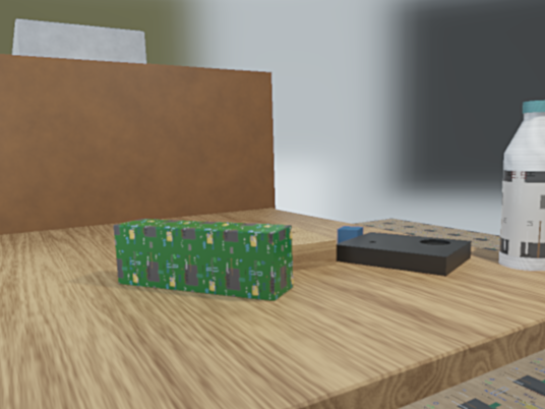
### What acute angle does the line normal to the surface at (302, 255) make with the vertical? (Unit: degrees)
approx. 90°

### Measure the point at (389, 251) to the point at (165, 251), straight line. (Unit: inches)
approx. 10.6 inches

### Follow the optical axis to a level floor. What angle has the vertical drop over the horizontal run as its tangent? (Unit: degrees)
approx. 7°

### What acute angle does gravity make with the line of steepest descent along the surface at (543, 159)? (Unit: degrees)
approx. 0°

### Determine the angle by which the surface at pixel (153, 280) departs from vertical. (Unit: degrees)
approx. 0°

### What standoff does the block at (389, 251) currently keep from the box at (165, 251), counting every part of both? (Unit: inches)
approx. 5.0 inches

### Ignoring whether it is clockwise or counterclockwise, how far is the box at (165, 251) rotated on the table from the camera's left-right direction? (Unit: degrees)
approx. 24°

